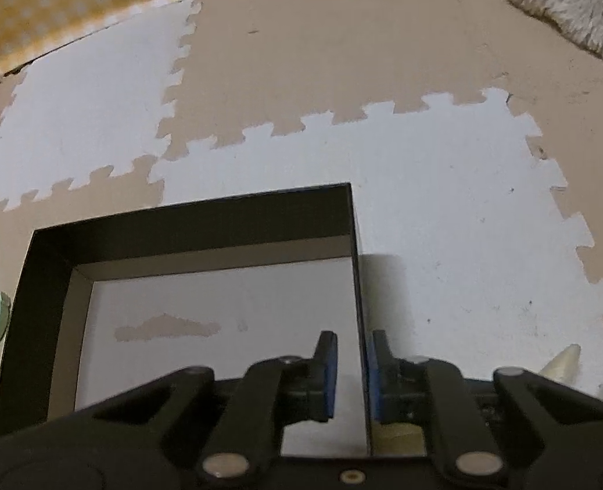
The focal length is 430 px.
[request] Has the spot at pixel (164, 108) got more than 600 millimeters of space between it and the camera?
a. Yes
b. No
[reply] b
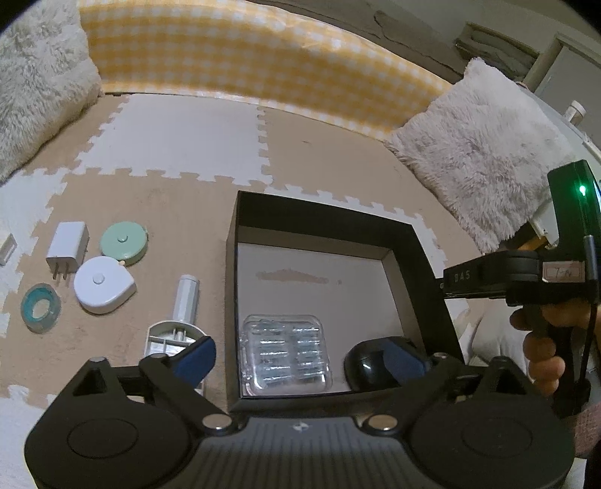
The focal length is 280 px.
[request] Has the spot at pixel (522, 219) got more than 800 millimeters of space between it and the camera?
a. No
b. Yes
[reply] a
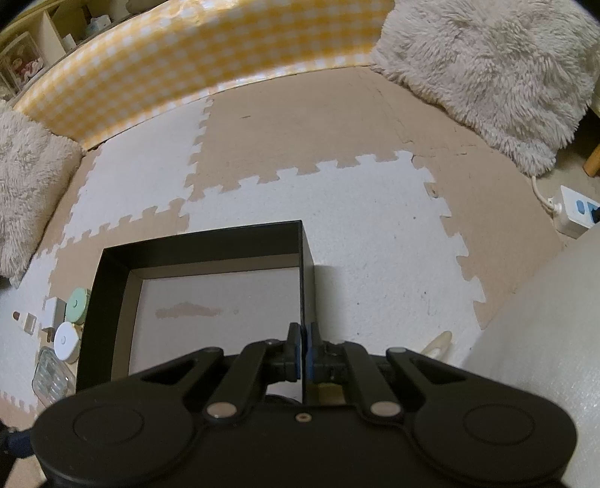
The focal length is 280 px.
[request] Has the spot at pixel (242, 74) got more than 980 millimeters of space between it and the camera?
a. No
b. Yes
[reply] a
